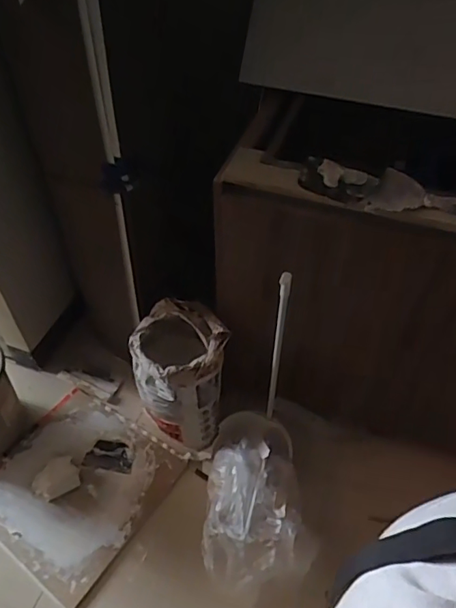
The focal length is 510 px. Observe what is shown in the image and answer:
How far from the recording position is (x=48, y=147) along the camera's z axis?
3.811 ft

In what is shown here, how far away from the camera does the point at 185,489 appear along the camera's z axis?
1.382m

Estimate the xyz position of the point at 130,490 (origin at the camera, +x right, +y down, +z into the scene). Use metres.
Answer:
(-0.269, 0.514, 1.393)

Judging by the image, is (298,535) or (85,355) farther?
(85,355)

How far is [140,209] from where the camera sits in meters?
1.274

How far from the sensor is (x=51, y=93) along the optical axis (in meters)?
1.036

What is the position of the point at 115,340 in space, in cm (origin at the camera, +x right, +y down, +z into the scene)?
(-36.8, 12.1, 166.2)

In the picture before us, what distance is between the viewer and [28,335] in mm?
1519

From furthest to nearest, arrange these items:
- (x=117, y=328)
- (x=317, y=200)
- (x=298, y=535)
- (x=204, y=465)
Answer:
(x=117, y=328)
(x=204, y=465)
(x=298, y=535)
(x=317, y=200)

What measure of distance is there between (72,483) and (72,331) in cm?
46.0

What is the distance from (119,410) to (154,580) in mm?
490

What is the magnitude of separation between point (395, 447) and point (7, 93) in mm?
1239

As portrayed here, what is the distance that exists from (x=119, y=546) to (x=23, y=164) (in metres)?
0.984

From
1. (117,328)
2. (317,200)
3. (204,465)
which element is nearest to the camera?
(317,200)

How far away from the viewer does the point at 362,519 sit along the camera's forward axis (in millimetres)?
1268

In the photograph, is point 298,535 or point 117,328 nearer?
point 298,535

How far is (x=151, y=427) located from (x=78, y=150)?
32.54 inches

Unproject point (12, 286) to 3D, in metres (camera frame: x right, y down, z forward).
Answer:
(-0.597, -0.049, 1.404)

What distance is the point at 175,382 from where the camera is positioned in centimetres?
125.7

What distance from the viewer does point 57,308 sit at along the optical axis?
5.038 feet

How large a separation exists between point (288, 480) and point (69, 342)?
0.797 meters

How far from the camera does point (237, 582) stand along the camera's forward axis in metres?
1.195

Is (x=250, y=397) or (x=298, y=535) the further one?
(x=250, y=397)
